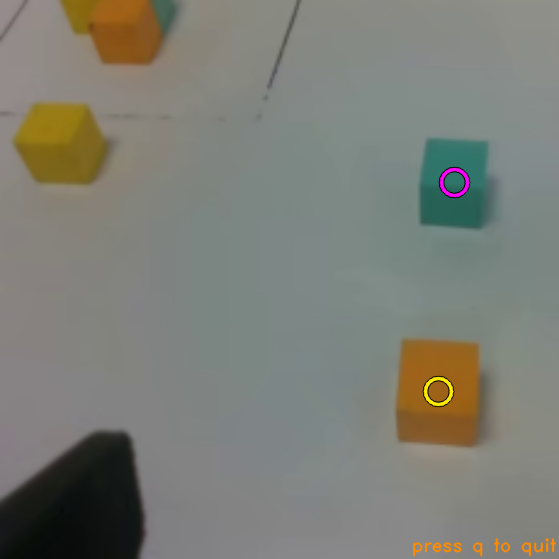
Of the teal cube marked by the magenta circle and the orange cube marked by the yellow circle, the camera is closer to the orange cube.
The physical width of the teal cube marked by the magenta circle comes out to 4.0 centimetres.
